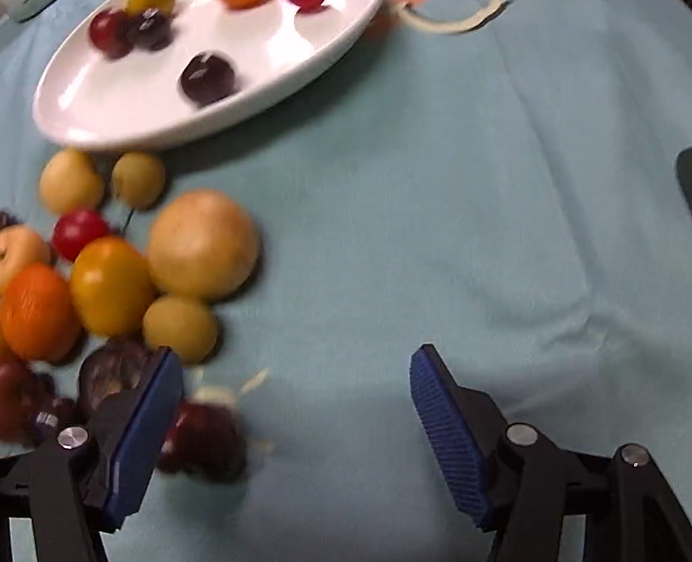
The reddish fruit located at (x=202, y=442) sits 4.8 inches from the camera.
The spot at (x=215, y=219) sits 5.8 inches from the camera.
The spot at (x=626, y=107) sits 6.6 inches from the camera.
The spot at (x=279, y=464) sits 5.2 inches from the camera.
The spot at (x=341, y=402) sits 5.5 inches from the camera.
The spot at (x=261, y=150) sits 7.7 inches from the camera.
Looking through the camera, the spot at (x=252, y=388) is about 5.8 inches away.
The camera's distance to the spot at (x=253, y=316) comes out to 6.3 inches.
